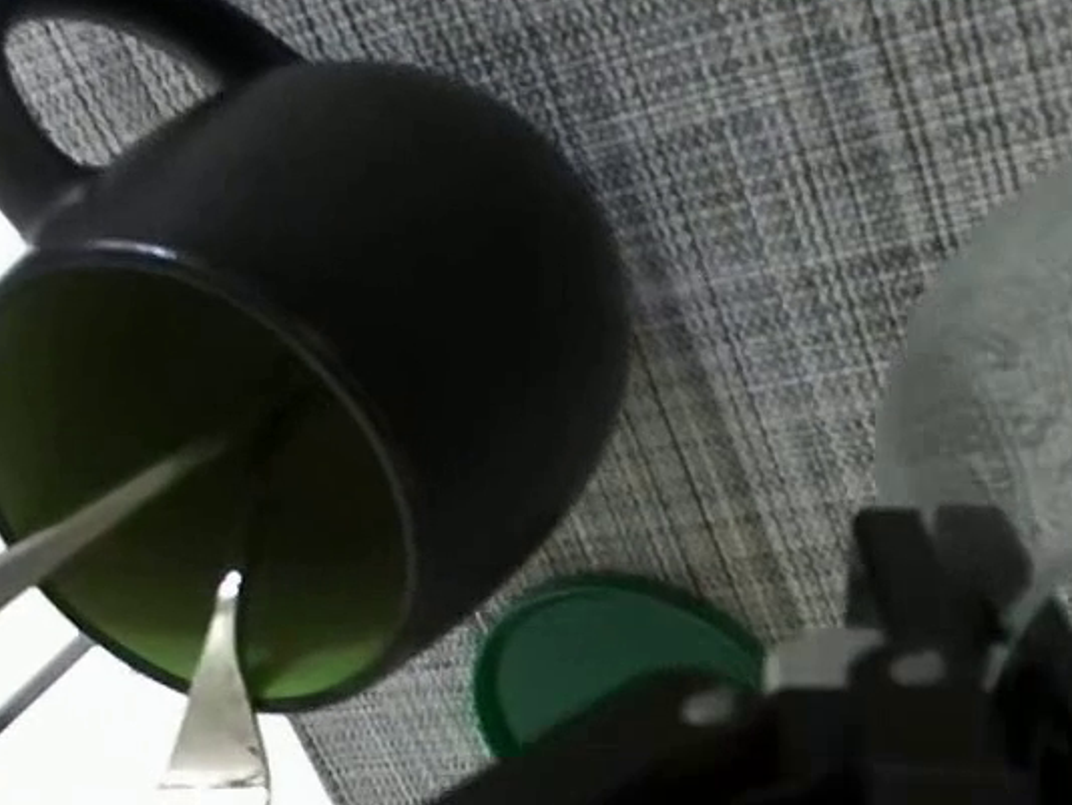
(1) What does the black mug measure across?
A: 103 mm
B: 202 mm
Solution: A
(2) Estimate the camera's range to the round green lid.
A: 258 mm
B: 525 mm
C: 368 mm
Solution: C
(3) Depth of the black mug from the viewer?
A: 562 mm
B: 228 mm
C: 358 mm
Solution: B
